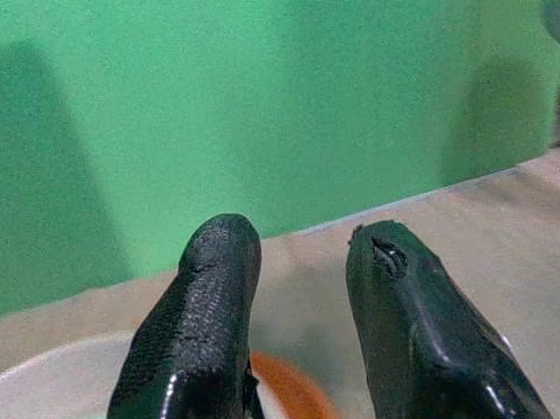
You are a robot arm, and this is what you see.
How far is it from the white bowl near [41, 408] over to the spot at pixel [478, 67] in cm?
37.4
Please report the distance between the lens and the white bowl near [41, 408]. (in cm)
22.8
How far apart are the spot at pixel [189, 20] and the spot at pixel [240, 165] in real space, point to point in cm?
11.2
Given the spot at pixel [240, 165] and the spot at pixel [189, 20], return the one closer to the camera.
spot at pixel [189, 20]
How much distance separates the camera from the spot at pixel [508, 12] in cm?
35.4
